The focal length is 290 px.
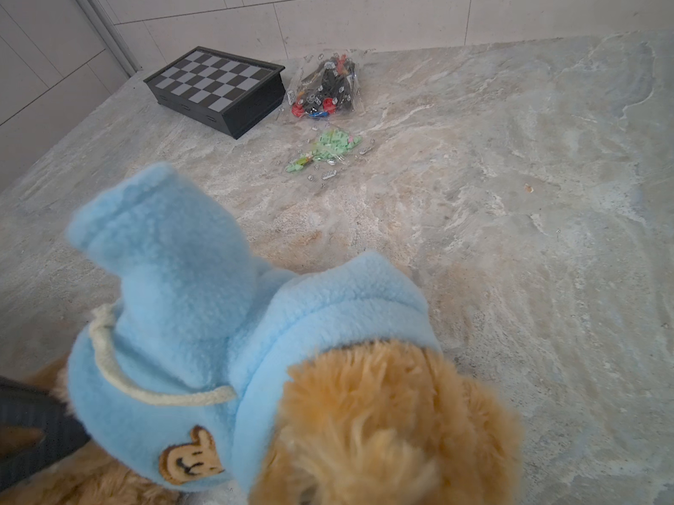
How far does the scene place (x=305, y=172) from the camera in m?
0.369

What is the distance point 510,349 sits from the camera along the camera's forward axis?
0.675 ft

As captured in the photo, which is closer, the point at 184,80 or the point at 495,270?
the point at 495,270

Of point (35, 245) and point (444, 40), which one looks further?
point (444, 40)

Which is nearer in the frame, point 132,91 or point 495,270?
point 495,270

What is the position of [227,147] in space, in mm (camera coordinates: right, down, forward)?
(-161, -142, 439)

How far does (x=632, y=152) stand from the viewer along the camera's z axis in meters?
0.286

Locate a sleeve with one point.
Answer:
(182, 261)

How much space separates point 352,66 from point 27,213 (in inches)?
20.28

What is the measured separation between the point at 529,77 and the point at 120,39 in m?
0.822

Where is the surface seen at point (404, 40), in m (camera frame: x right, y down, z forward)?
(0.117, -0.343, 0.519)

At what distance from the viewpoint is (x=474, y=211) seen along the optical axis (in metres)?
0.283

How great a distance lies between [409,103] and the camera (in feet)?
1.343

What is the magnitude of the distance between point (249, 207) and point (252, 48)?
426 mm

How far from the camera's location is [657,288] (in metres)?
0.209

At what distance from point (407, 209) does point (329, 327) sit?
24.2 centimetres

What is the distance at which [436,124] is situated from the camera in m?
0.372

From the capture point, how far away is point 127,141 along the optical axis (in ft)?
1.680
